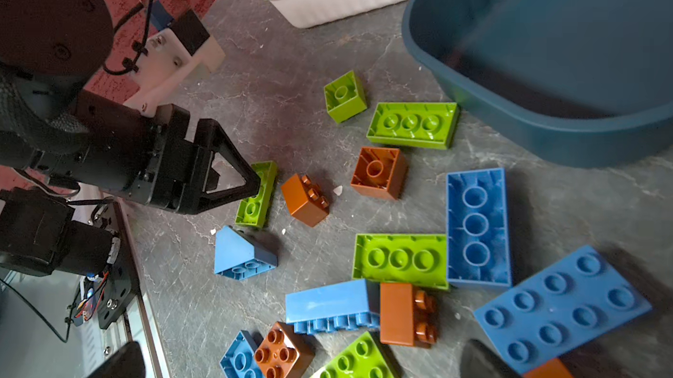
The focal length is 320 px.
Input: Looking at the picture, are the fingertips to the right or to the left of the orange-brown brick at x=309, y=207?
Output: Left
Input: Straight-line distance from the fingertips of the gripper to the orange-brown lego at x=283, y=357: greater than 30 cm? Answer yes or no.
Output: No
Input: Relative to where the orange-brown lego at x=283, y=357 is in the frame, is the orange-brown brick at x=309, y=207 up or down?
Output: Up
